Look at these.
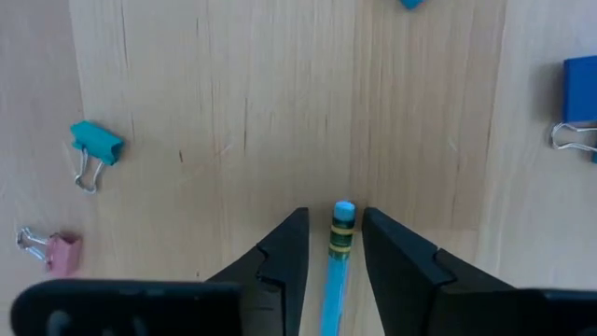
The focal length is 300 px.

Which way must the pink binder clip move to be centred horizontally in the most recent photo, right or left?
right
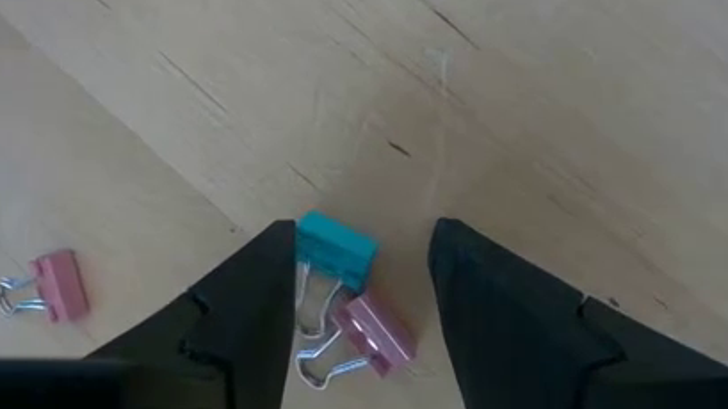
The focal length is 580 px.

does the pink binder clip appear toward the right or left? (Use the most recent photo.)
left
